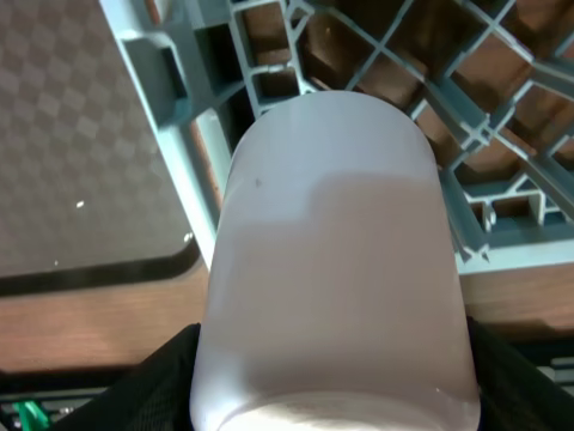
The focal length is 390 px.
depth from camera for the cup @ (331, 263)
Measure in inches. 3.0 in
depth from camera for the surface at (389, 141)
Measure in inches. 3.9 in
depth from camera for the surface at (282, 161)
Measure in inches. 3.8 in
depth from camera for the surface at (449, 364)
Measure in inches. 2.7 in
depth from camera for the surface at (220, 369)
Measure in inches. 2.9 in
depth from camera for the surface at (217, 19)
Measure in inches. 7.0 in
